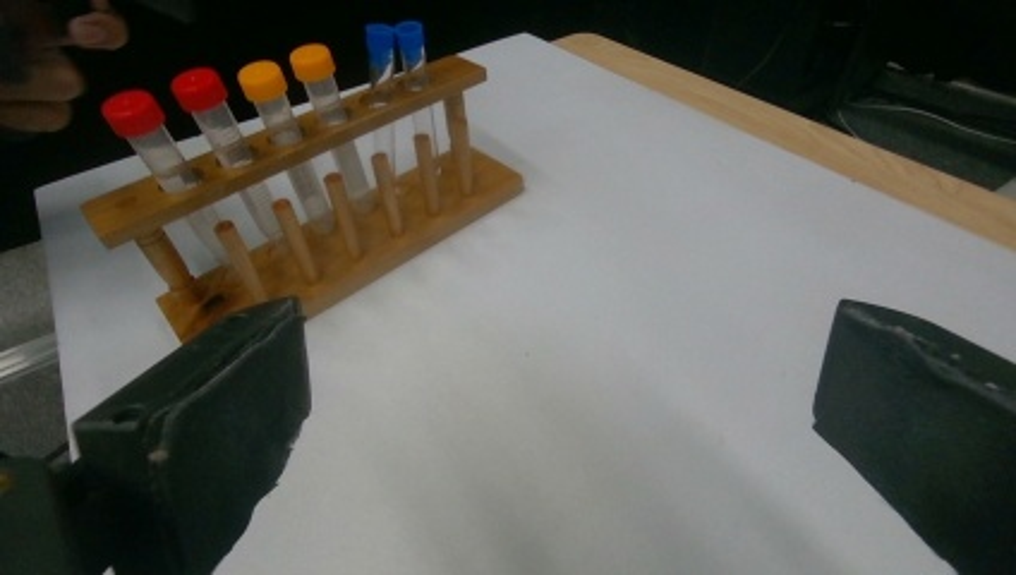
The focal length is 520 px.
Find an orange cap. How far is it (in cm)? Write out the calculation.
Pixel: (262, 80)
Edges: (243, 87), (281, 74)
Size in the image = sqrt((281 - 243)**2 + (87 - 74)**2) = 40 px
Real size ~ 2.0 cm
Depth = focal length * real size / size in the image = 520 * 2.0 / 40 = 26.0 cm
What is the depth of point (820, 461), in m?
0.233
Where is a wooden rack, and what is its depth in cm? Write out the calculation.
Pixel: (312, 267)
Edges: (286, 146), (346, 295)
Size in the image = sqrt((346 - 286)**2 + (295 - 146)**2) = 161 px
Real size ~ 9.0 cm
Depth = focal length * real size / size in the image = 520 * 9.0 / 161 = 29.1 cm
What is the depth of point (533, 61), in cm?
55.9
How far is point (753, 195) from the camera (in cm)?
37.4
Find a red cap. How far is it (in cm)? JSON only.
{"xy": [132, 113], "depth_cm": 22.4}
